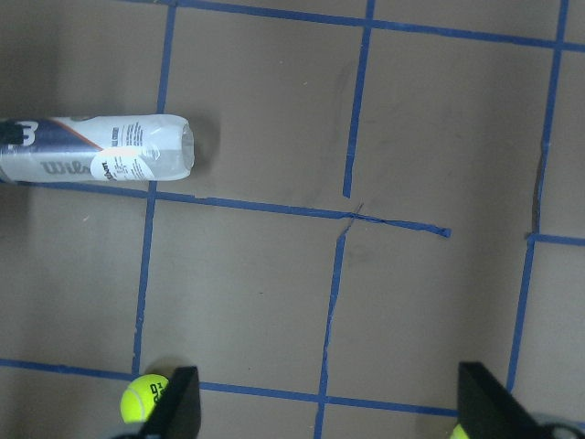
### The point at x=71, y=44 is how far from the point at x=510, y=327 in centimetres? Reply in plain English.
Straight line: 65.9 centimeters.

### What's the distance to the point at x=428, y=358 from the camera position in centimetres? Reply in plain English.
The depth is 54.4 centimeters.

### distance from the point at x=261, y=227 to the point at x=429, y=264 in centimetres? Reply in plain English.
It comes to 21.7 centimeters.

### the depth at the point at x=261, y=227 in centimetres? Reply in plain English.
53.8 centimeters or so.

### Using depth, how far is the point at x=428, y=358 from the point at x=170, y=76 in centimetres? Reply in plain English.
About 48.4 centimeters.

### I'm checking: the point at x=510, y=327 further than 30 centimeters from the camera?
yes

